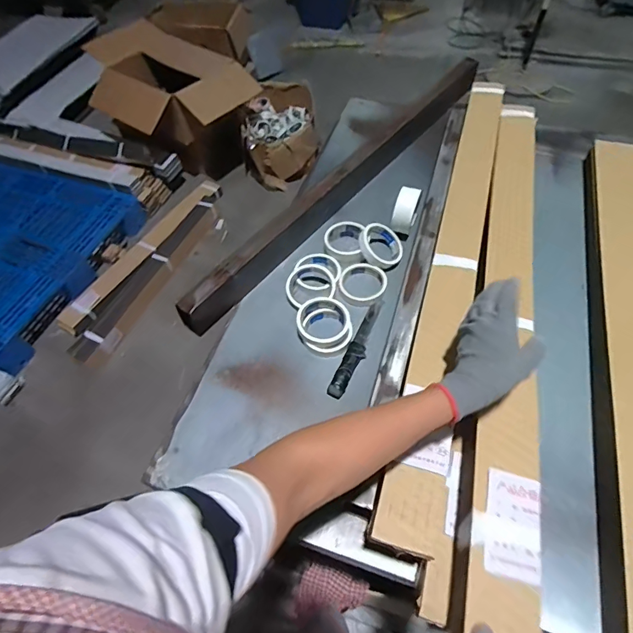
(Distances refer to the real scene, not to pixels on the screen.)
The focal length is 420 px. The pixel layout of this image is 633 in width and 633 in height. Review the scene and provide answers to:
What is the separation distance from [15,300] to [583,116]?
2670mm

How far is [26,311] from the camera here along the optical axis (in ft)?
4.507

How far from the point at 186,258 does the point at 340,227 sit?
91.3cm

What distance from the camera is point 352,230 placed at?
0.830 m

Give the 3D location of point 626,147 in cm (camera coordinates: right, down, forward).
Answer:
(63.3, -34.5, 86.3)

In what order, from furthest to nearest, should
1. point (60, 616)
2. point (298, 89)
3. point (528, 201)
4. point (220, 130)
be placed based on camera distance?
point (298, 89) → point (220, 130) → point (528, 201) → point (60, 616)

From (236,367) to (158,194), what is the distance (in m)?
1.208

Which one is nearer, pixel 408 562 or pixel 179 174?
pixel 408 562

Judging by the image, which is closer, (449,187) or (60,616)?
(60,616)

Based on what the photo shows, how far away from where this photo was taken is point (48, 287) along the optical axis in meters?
1.397

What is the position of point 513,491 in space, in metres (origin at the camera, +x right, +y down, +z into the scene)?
(0.217, 0.192, 0.465)

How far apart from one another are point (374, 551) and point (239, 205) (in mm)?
1482

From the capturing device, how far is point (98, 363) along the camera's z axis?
142.1cm

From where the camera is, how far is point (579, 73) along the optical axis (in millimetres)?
2171

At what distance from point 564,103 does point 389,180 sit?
1799 mm

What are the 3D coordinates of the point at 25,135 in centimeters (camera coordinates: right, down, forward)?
(-98.2, -61.1, 142.5)

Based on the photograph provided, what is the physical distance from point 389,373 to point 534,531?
25.3cm

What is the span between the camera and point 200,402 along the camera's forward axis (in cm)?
65.9

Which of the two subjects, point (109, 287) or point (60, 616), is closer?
point (60, 616)

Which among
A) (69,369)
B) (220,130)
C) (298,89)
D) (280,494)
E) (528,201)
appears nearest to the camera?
(280,494)

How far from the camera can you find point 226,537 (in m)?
0.254

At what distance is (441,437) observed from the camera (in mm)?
519

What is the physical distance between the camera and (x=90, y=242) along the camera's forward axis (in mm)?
1475
